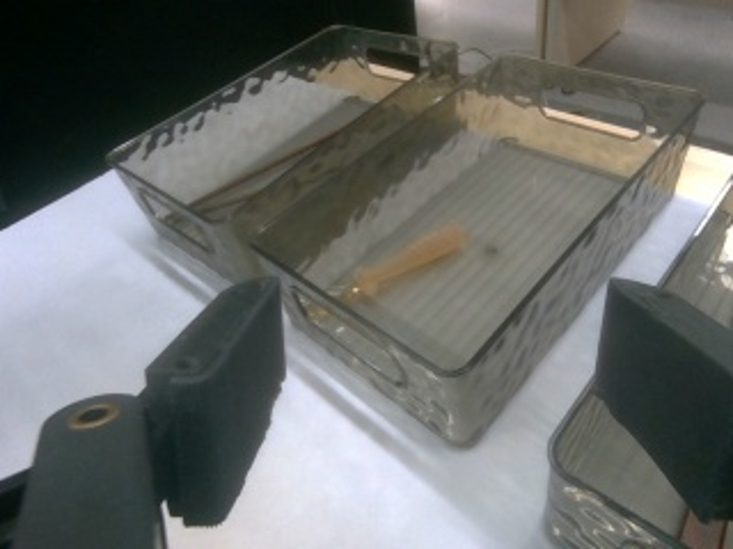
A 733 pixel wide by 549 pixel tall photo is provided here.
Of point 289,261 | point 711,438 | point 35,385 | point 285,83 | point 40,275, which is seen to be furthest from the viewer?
point 285,83

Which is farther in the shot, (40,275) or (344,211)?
(40,275)

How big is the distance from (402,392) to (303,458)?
0.067 m

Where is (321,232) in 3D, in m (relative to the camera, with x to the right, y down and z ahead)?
(-0.028, -0.027, 0.325)

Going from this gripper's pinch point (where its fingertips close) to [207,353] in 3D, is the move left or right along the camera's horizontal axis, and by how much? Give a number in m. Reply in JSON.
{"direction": "left", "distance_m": 0.037}

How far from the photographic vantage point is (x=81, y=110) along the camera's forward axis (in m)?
0.795

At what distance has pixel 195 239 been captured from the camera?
0.361m

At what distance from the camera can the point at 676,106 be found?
1.028 feet

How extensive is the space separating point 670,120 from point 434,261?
0.186 meters

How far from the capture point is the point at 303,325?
31.5 centimetres

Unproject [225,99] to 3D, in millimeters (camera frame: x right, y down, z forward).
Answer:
(-122, -152, 440)

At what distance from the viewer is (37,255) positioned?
0.448 metres

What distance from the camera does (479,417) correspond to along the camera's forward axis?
0.243 metres

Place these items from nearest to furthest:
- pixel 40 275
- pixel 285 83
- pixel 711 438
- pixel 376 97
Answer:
pixel 711 438
pixel 40 275
pixel 285 83
pixel 376 97

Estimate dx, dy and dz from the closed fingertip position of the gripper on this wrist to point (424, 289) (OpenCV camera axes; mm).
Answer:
(24, 3, 222)

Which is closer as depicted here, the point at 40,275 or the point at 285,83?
the point at 40,275

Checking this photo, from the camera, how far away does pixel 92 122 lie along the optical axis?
2.669 ft

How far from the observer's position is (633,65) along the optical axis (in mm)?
1466

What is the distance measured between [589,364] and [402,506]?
129 mm

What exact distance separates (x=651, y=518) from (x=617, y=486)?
0.018m

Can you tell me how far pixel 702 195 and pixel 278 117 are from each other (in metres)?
0.370

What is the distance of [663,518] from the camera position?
0.214 metres

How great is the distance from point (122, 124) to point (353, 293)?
69.7 centimetres

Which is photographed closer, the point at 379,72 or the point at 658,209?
the point at 658,209

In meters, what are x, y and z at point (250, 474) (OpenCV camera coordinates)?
(-0.062, 0.108, 0.270)

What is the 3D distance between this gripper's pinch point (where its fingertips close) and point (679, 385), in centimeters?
5.1

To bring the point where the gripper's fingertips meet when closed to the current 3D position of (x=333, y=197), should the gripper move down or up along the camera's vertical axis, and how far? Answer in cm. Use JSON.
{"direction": "up", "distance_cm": 5.6}
